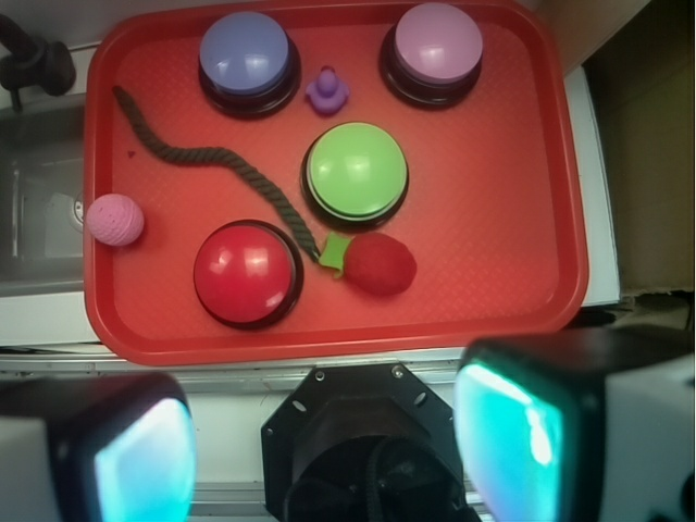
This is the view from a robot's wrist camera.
Question: Which is more close to camera, the orange tray at <489, 218> or the red button at <247, 271>?
Answer: The red button

Question: Which is more close to camera, the small pink knitted ball at <115, 221> or the spot at pixel <480, 73>?
Answer: The small pink knitted ball at <115, 221>

Question: What depth does the camera see the spot at pixel <21, 62> at?
Answer: 0.275 m

Question: The pink button at <437, 46> is less than 0.6 m from camera, true? Reply YES or NO.
Answer: YES

Question: Let me check the distance from the red button at <247, 271> to the spot at pixel <588, 95>.
Answer: 0.340 m

Question: Taking depth into account, what's the distance between the small pink knitted ball at <115, 221> and the pink button at <437, 46>?
Answer: 0.281 m

Question: Estimate depth: the spot at pixel <600, 67>.
Answer: 0.299 m

